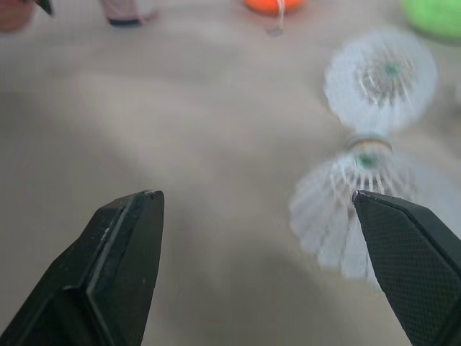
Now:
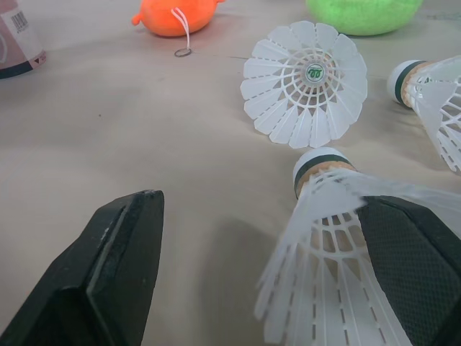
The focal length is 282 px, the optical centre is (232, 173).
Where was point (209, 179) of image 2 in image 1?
[283, 143]
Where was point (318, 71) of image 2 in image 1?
[396, 72]
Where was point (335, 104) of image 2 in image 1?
[402, 102]
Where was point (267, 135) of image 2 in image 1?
[338, 118]
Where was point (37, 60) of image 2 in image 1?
[147, 19]
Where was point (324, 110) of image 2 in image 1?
[392, 105]
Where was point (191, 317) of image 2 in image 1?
[260, 231]
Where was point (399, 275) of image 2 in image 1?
on the gripper
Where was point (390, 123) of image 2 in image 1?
[448, 130]
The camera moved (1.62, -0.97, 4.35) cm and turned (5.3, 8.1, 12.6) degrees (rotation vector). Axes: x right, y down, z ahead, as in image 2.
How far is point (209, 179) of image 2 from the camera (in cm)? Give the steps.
In image 1: (283, 143)
Lens distortion: small
Corrected for the turn = (283, 143) rotated by (-5.3, -8.1, -12.6) degrees = (238, 163)
Shift in x = 238 − 209 = 29 px
Pixels from centre = 238 − 232 = 6 px
Depth = (focal length × move right − pixels from centre × move ahead) ÷ shift = (282 × 1.62 − 6 × 4.35) ÷ 29 = (456.84 − 26.1) ÷ 29 = 430.74 ÷ 29 = 14.9 cm
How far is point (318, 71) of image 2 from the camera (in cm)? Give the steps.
In image 1: (396, 72)
Lens distortion: small
Corrected for the turn = (396, 72) rotated by (-5.3, -8.1, -12.6) degrees = (322, 80)
Shift in y = 80 − 71 = 9 px, too small to triangulate
Depth by eye ≈ 16.0 cm
